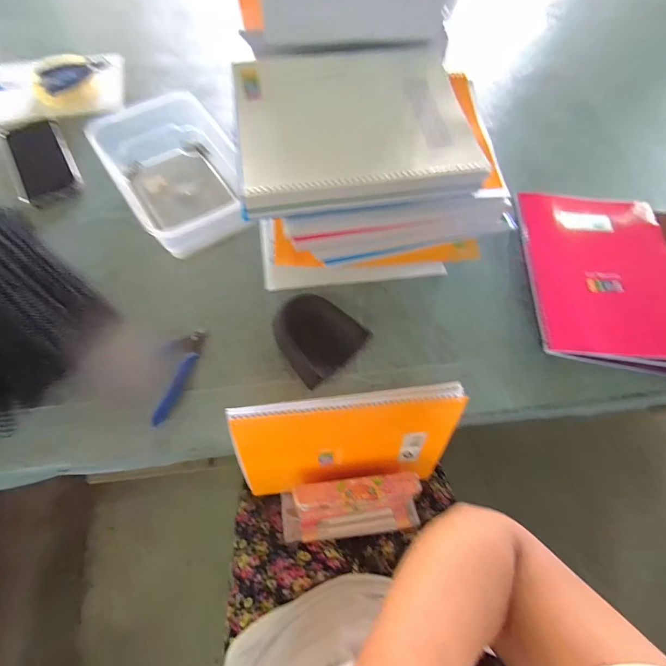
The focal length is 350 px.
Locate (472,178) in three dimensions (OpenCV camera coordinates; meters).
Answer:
(0.144, -0.160, 0.374)

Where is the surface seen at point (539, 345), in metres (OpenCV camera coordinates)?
(0.253, 0.017, 0.443)

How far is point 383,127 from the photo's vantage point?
392mm

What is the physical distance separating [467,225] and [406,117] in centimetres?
13.8

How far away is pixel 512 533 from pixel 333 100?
451mm

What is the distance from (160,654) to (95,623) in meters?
0.22

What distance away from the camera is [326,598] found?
1.341 feet

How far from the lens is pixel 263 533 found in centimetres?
47.8

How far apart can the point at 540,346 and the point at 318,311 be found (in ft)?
0.91

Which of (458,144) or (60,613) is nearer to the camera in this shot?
(458,144)

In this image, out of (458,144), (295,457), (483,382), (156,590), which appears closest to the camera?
(458,144)

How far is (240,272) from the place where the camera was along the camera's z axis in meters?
0.46

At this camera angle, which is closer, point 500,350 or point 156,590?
point 500,350

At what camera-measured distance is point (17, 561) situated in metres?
0.91

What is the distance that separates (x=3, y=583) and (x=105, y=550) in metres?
0.24

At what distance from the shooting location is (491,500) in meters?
1.25

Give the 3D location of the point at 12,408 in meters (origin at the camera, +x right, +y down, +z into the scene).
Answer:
(-0.355, 0.084, 0.370)

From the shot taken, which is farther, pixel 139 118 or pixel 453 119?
pixel 139 118

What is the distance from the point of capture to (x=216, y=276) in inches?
17.97

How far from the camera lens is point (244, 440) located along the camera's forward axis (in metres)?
0.46

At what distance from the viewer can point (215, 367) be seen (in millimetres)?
413

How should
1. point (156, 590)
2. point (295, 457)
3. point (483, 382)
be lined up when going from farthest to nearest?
point (156, 590) → point (295, 457) → point (483, 382)

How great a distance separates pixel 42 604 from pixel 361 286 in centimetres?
126.1
